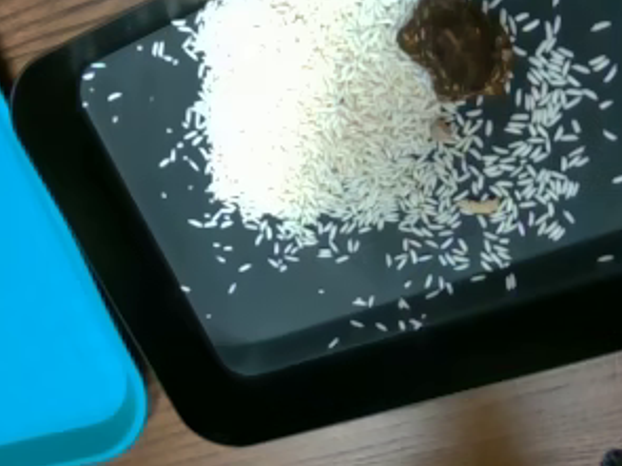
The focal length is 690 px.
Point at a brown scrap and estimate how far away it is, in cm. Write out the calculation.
Location: (456, 41)
Endpoints: (411, 14), (506, 88)
Span in pixels = √((506 - 411)² + (88 - 14)²) = 120 px
Real span ≈ 4.4 cm
Depth = focal length × real span / span in pixels = 690 × 4.4 / 120 = 25.3 cm
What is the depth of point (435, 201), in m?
0.284
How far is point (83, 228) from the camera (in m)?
0.293
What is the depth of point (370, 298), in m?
0.309
